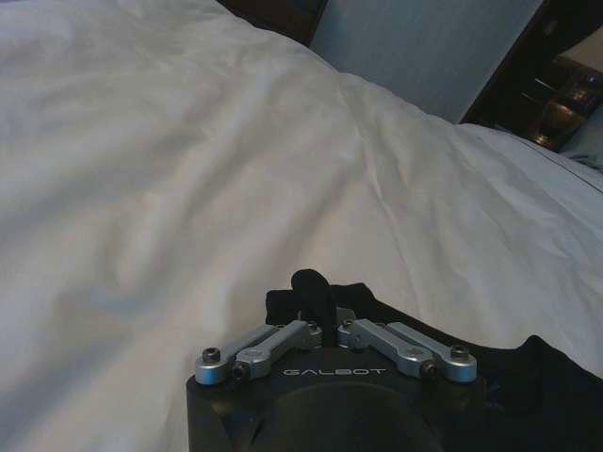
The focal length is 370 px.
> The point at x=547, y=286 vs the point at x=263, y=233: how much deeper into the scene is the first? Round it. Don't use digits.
Fifteen centimetres
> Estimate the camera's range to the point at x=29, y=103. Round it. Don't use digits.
Twenty-eight centimetres
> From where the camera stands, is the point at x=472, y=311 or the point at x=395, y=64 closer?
The point at x=472, y=311
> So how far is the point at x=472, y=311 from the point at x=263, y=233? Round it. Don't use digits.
Twenty centimetres
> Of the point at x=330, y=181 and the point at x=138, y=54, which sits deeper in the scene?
The point at x=138, y=54
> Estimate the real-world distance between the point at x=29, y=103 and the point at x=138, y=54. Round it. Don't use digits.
Twenty-four centimetres
